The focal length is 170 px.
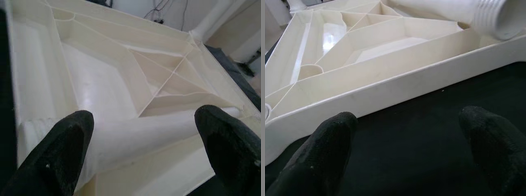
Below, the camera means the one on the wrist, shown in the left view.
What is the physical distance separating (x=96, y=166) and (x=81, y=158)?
0.019 meters

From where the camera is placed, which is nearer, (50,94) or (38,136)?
(38,136)

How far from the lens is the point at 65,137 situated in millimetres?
67

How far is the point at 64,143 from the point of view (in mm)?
65

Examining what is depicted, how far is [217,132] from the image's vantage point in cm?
7.6

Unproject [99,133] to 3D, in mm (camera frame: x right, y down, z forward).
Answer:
(-20, 24, 106)

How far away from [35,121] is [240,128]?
102 mm

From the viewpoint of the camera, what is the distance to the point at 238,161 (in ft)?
0.207

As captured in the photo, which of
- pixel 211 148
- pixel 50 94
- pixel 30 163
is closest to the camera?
pixel 30 163

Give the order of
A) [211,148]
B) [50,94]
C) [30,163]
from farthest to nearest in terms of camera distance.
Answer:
[50,94], [211,148], [30,163]

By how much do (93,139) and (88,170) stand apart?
1.8 cm

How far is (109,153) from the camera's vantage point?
0.105m

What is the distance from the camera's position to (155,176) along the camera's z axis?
0.177m

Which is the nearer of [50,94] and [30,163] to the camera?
[30,163]

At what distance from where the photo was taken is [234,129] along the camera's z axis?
0.066 m

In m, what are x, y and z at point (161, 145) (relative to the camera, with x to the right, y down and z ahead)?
(0.027, 0.043, 0.144)

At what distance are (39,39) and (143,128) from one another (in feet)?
0.481

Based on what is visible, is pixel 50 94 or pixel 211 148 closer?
pixel 211 148

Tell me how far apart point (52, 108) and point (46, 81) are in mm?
29

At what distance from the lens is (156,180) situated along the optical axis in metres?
0.174

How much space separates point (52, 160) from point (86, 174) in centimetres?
4.2

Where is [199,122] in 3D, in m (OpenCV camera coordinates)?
(0.040, 0.015, 0.095)

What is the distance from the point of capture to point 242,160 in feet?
0.201
